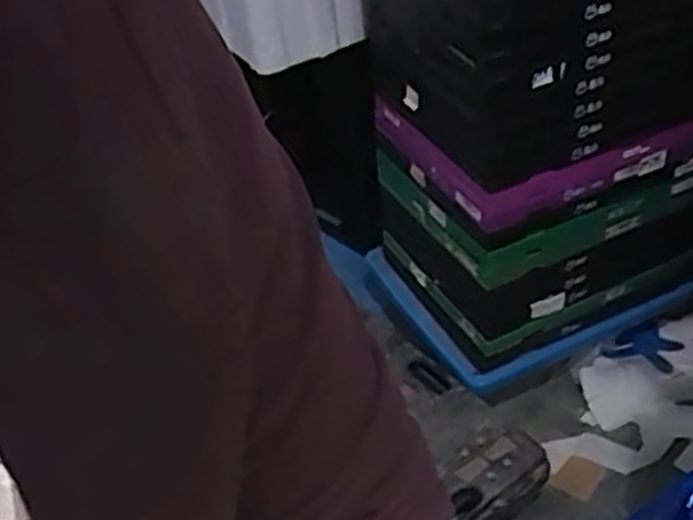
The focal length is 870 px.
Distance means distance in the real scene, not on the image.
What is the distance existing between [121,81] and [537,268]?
4.665 ft

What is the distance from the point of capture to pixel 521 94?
1.308 meters

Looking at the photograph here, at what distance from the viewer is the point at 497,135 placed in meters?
1.337

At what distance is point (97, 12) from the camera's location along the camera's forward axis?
0.617 ft

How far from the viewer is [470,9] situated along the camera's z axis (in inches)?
47.37

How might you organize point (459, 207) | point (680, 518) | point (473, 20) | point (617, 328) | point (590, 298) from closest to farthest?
point (680, 518) → point (473, 20) → point (459, 207) → point (590, 298) → point (617, 328)

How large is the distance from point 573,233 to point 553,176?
153mm

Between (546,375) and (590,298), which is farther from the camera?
(546,375)

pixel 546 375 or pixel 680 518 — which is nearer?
pixel 680 518

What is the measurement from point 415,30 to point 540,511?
2.968 ft

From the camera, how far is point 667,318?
1.892m

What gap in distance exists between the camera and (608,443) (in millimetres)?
1663

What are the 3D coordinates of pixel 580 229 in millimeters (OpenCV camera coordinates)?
(414, -54, 1519)

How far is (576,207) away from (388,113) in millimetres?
389

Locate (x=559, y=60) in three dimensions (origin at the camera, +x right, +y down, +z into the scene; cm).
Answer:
(31.8, -29.8, 128.0)

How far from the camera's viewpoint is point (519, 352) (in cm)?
166.1

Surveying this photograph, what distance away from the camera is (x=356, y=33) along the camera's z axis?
162.5 cm

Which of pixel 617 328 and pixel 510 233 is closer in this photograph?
pixel 510 233

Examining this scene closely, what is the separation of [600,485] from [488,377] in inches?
11.34

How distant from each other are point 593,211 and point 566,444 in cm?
47.3

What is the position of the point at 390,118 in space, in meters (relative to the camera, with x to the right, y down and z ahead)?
(0.081, -0.263, 1.609)

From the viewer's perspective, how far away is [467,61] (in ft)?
4.170

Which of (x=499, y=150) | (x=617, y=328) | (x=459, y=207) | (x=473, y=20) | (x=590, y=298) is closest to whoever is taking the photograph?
(x=473, y=20)
